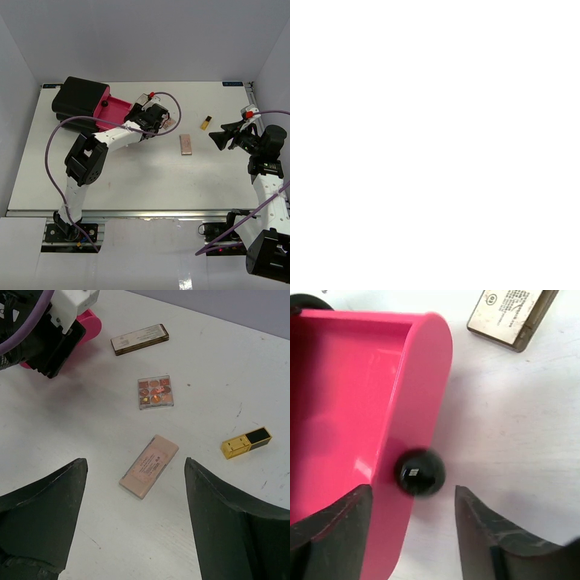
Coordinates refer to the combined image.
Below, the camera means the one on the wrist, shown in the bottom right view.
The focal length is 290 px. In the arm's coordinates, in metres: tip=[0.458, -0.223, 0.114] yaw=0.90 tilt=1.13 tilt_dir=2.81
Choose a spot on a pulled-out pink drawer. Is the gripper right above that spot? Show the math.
Pulled-out pink drawer: pixel (341, 391)
Going straight down, the gripper lands at: (420, 492)
Error right in the picture ≈ -0.085 m
Error up in the picture ≈ 0.080 m
Picture right, in the arm's axes = (cos(yaw), sin(yaw)) = (cos(0.90), sin(0.90)) = (0.622, 0.783)
Picture up, in the arm's axes = (-sin(yaw), cos(yaw)) = (-0.783, 0.622)
Move = error right * picture right + error up * picture up = -0.085 * (0.622, 0.783) + 0.080 * (-0.783, 0.622) = (-0.116, -0.017) m
Target = tip + move = (0.458, -0.223) + (-0.116, -0.017) = (0.342, -0.240) m
Length of the move = sqrt((-0.116)^2 + (-0.017)^2) = 0.117 m
Lined up (within 0.02 m)? 0.117 >= 0.02, so no
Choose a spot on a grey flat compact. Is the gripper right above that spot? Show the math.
Grey flat compact: pixel (515, 310)
Going straight down, the gripper lands at: (420, 492)
Error right in the picture ≈ 0.036 m
Error up in the picture ≈ 0.132 m
Picture right, in the arm's axes = (cos(yaw), sin(yaw)) = (cos(0.90), sin(0.90)) = (0.622, 0.783)
Picture up, in the arm's axes = (-sin(yaw), cos(yaw)) = (-0.783, 0.622)
Move = error right * picture right + error up * picture up = 0.036 * (0.622, 0.783) + 0.132 * (-0.783, 0.622) = (-0.081, 0.110) m
Target = tip + move = (0.458, -0.223) + (-0.081, 0.110) = (0.377, -0.113) m
Length of the move = sqrt((-0.081)^2 + 0.110^2) = 0.137 m
Lined up (within 0.02 m)? 0.137 >= 0.02, so no
